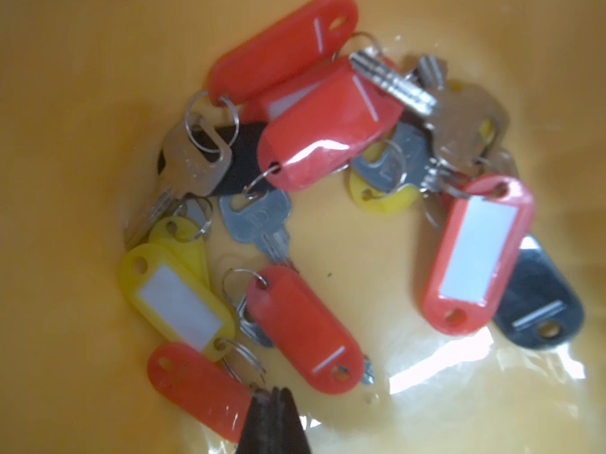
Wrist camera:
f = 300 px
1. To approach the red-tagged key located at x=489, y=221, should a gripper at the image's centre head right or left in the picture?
Right.
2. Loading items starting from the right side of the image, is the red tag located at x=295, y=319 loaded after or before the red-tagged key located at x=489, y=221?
After.
